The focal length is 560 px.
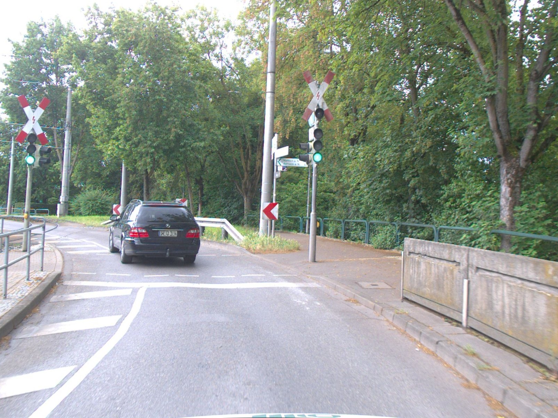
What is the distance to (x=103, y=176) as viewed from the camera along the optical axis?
56649mm

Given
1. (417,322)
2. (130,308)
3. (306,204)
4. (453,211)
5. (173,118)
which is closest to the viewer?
(417,322)

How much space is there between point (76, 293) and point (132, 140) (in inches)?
780

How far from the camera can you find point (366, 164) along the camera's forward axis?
18.8 m

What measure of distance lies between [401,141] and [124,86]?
15819mm

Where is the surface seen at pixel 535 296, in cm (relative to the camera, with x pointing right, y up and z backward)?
(231, -75, -512)

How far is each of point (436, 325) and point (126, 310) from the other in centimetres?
426

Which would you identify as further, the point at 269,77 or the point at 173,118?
the point at 173,118

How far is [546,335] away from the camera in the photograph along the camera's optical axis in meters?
4.90

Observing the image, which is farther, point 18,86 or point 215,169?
point 18,86

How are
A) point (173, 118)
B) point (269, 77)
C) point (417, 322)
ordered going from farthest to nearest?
point (173, 118), point (269, 77), point (417, 322)

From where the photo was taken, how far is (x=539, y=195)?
1275cm

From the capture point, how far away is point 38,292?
858 centimetres

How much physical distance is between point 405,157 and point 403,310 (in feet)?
32.4

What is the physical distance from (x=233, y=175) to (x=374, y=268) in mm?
29530

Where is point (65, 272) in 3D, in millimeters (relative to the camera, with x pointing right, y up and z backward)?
(-4391, -1248, -11515)

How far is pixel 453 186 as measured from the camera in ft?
50.4

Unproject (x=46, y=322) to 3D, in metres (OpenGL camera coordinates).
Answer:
(-2.96, -1.38, -7.14)

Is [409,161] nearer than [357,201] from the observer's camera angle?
Yes

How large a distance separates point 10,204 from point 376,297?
181 feet

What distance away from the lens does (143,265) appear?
13148 millimetres

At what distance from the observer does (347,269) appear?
1248 cm

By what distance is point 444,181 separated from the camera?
16477mm
